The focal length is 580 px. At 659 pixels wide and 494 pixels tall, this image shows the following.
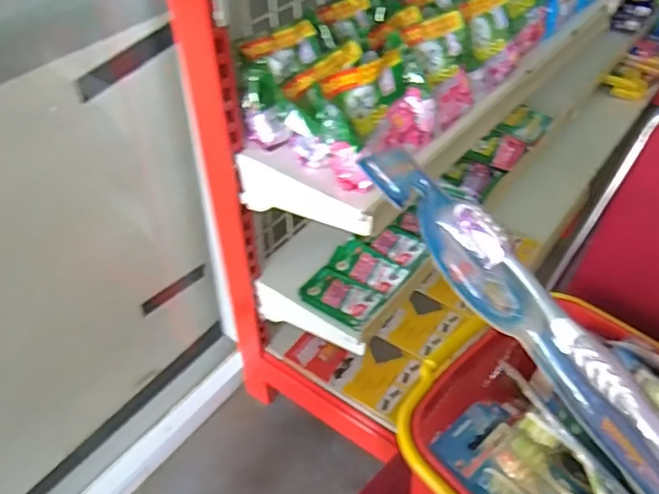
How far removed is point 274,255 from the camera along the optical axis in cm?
109.4

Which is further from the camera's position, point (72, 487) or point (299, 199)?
point (72, 487)

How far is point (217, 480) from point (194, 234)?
19.99 inches

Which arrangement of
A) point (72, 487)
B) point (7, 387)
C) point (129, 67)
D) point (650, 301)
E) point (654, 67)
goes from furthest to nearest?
point (654, 67)
point (72, 487)
point (7, 387)
point (129, 67)
point (650, 301)

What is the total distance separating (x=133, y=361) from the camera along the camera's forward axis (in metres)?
1.171

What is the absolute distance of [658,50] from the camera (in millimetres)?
1924

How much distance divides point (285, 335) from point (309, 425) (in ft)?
0.754

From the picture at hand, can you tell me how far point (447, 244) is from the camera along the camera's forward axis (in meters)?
0.260

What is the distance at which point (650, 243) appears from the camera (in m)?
0.641

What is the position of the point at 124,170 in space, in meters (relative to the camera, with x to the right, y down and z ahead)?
(-0.349, -0.130, 1.008)

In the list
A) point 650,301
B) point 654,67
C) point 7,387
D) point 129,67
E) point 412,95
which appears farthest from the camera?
point 654,67

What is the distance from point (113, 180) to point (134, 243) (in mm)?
141

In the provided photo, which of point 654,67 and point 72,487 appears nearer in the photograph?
point 72,487

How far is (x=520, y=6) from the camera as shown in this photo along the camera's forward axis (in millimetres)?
1009

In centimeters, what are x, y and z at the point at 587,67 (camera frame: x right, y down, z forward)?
(73.8, -51.4, 166.5)

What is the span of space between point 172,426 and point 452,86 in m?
0.867

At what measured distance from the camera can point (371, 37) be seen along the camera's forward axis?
0.809 meters

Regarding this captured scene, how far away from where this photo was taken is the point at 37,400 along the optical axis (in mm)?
1045

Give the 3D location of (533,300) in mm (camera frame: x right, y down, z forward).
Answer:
(91, 24, 258)

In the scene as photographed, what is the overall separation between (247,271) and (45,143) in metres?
0.354

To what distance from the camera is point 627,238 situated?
2.144ft

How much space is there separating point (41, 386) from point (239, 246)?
452 millimetres

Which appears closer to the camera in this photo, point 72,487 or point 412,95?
point 412,95
